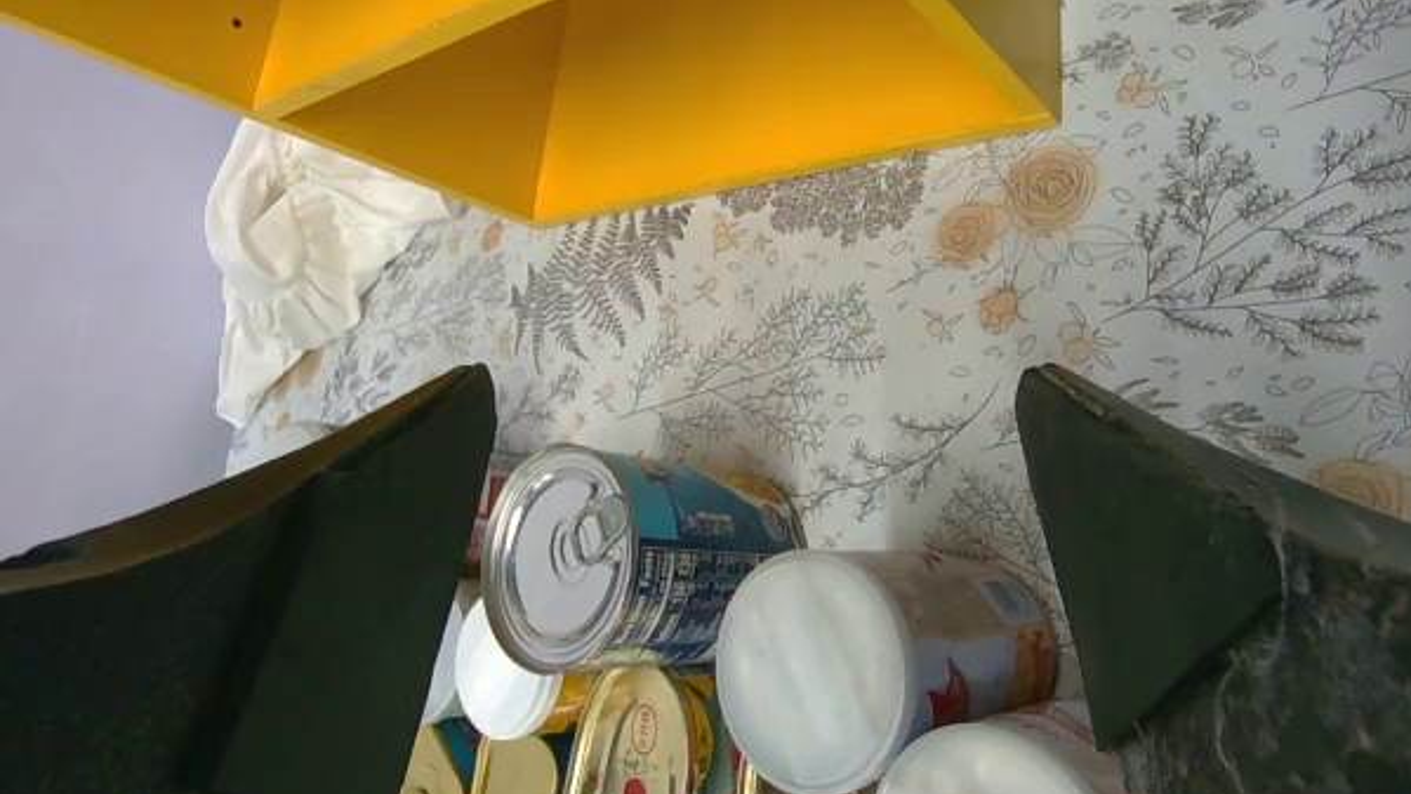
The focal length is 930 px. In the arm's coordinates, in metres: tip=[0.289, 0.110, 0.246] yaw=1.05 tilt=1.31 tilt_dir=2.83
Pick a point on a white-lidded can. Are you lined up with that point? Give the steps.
White-lidded can: at (851, 651)
Where the gripper would land if lowered vertically: (1175, 517)
Offset right in the image ≈ -0.060 m
Offset up in the image ≈ -0.044 m
Image right, in the arm's axes = (cos(yaw), sin(yaw)) = (cos(1.05), sin(1.05)) = (0.498, 0.867)
Image up, in the arm's axes = (-sin(yaw), cos(yaw)) = (-0.867, 0.498)
Move = offset right · image right + offset up · image up = -0.060 · (0.498, 0.867) + (-0.044) · (-0.867, 0.498) = (0.008, -0.074) m
New position = tip + move = (0.289, 0.110) + (0.008, -0.074) = (0.297, 0.036) m
Length of the move = √(0.008² + (-0.074)²) = 0.074 m
Lined up (within 0.02 m)? 0.074 ≥ 0.02, so no
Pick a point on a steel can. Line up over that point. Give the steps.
Steel can: at (615, 557)
Where the gripper would land if lowered vertically: (1175, 517)
Offset right in the image ≈ -0.168 m
Offset up in the image ≈ -0.013 m
Image right, in the arm's axes = (cos(yaw), sin(yaw)) = (cos(1.05), sin(1.05)) = (0.498, 0.867)
Image up, in the arm's axes = (-sin(yaw), cos(yaw)) = (-0.867, 0.498)
Move = offset right · image right + offset up · image up = -0.168 · (0.498, 0.867) + (-0.013) · (-0.867, 0.498) = (-0.072, -0.152) m
New position = tip + move = (0.289, 0.110) + (-0.072, -0.152) = (0.217, -0.042) m
Length of the move = √((-0.072)² + (-0.152)²) = 0.168 m
Lined up already (within 0.02 m)? 0.168 ≥ 0.02, so no
